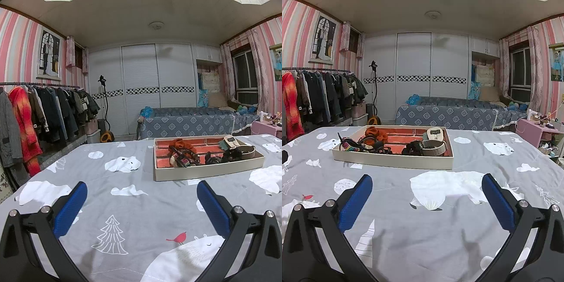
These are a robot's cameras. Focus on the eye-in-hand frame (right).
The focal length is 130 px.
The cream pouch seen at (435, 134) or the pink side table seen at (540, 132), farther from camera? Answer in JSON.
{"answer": "pink side table"}

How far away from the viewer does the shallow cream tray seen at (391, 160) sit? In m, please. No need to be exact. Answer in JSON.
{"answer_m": 0.3}

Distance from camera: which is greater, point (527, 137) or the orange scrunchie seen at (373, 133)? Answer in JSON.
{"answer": "point (527, 137)"}

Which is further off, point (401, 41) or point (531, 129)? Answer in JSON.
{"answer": "point (401, 41)"}

